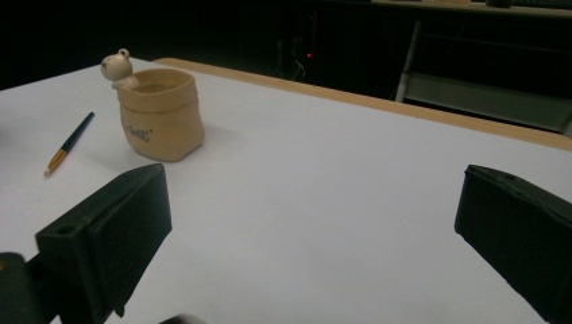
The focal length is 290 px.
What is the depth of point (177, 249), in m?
0.215
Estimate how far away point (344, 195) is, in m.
0.267
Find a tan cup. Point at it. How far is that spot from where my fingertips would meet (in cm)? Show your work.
Where the fingertips would meet: at (308, 179), depth ≈ 11.2 cm
Tan cup: at (161, 123), depth ≈ 28.0 cm
Ahead = object depth - fingertip depth = 28.0 - 11.2 = 16.8 cm
Right of the fingertips ≈ -12.8 cm
Down from the fingertips ≈ -4.3 cm
Straight-line distance = sqrt(ahead^2 + right^2 + down^2) = sqrt(16.8^2 + (-12.8)^2 + (-4.3)^2) = 21.6 cm
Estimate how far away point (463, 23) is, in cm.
91.5
